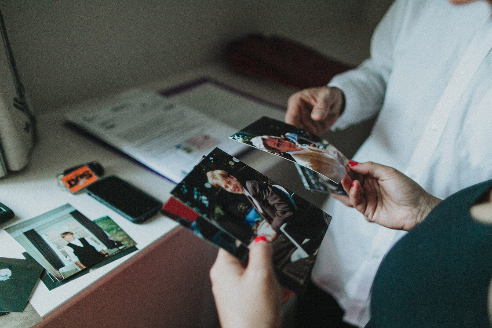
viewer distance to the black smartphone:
53.1 cm
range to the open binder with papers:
67.7 cm
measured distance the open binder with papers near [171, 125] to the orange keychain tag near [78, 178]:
19.3 cm
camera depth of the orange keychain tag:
53.9 cm
